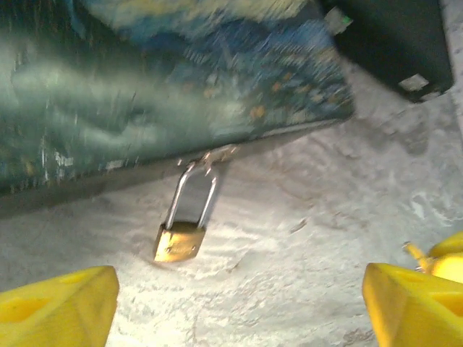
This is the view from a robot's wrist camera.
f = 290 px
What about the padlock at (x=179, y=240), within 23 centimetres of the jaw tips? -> yes
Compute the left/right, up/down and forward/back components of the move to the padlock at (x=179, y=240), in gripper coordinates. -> left 3.8 centimetres, then down 4.3 centimetres, then forward 7.5 centimetres
